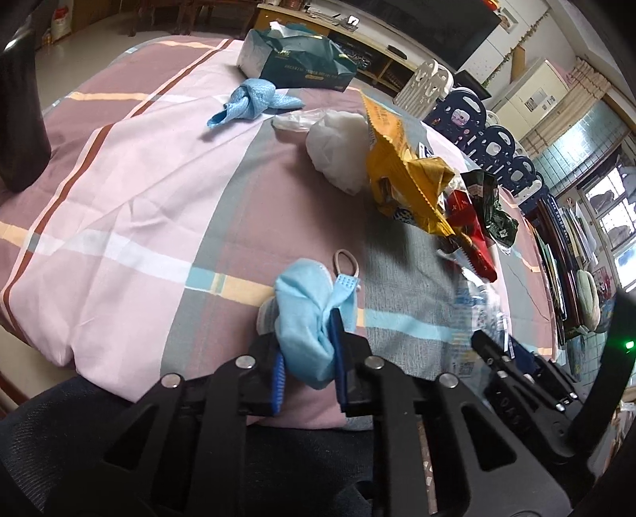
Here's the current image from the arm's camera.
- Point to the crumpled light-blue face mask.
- (x=308, y=318)
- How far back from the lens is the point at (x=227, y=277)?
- ~14.9 cm.
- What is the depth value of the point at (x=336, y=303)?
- ~11.4 cm.
